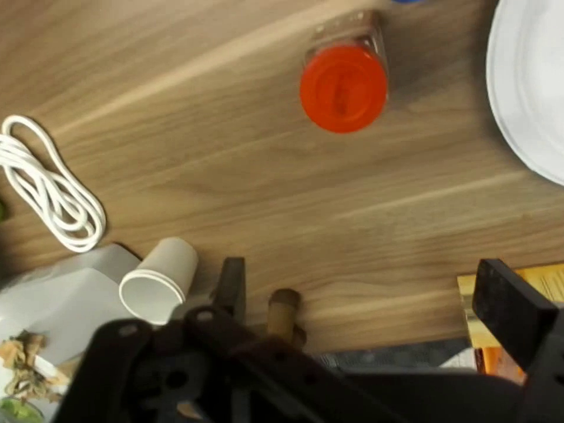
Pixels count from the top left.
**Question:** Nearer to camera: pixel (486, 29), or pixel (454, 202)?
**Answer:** pixel (486, 29)

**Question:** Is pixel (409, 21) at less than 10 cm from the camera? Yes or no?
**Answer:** no

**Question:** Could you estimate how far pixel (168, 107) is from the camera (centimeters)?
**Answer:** 36.0 cm

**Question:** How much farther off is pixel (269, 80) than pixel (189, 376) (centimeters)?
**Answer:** 21.7 cm

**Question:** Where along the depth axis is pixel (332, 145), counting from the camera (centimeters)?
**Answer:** 34.9 cm

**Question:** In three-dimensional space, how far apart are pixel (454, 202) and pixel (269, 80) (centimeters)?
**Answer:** 18.0 cm

